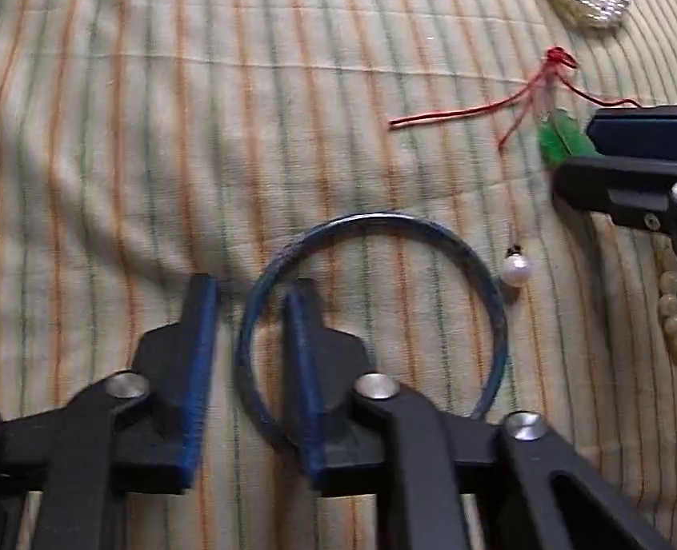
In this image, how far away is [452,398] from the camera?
128 millimetres

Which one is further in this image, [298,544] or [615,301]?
[615,301]

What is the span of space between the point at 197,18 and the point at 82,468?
0.423ft

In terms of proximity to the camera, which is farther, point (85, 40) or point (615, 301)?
point (615, 301)

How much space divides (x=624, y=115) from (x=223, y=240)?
13.1 cm

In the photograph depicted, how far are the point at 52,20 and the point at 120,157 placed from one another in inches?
2.23

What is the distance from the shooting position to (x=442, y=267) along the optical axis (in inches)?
5.21

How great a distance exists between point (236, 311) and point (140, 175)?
0.142 ft

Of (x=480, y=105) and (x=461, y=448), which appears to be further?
(x=480, y=105)

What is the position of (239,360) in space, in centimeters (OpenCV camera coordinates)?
(-2.3, 2.1, 11.8)

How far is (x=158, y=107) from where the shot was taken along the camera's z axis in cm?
12.2

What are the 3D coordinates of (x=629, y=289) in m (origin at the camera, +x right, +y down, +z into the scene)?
(0.096, 0.010, 0.143)

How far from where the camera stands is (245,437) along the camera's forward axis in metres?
0.116

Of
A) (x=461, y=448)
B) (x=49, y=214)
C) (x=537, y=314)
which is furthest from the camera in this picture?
(x=537, y=314)

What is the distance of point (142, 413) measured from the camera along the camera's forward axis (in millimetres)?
70

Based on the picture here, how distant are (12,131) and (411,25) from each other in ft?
0.419

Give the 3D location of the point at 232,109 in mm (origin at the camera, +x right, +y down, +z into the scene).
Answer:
(-29, -45, 127)

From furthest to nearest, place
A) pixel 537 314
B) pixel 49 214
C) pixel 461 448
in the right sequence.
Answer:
1. pixel 537 314
2. pixel 49 214
3. pixel 461 448

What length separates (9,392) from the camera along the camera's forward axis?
0.341ft

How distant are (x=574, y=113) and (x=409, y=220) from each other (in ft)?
0.248

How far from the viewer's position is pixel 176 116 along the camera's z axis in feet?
0.404

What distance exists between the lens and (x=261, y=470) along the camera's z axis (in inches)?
4.55

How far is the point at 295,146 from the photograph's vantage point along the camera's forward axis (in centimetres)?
12.9
